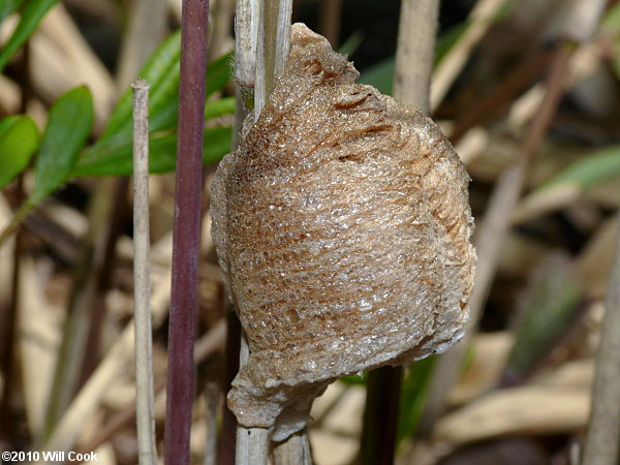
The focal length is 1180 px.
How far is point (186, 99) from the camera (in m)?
0.09
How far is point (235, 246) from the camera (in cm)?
9.4
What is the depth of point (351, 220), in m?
0.09
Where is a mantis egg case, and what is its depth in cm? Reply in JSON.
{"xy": [339, 235], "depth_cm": 9.2}
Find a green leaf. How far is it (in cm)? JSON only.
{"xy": [156, 153], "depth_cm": 11.3}
